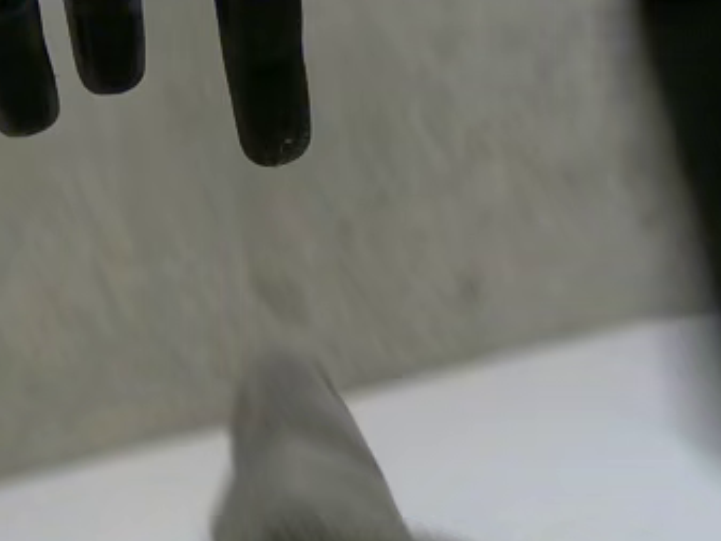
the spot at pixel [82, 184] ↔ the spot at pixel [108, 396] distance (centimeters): 17.1
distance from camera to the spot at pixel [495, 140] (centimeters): 77.8
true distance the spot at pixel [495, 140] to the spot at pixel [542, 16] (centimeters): 11.4
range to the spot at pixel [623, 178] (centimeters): 84.0
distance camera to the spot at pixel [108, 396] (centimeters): 66.3
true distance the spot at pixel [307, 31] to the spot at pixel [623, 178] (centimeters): 34.3
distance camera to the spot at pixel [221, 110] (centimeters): 67.4
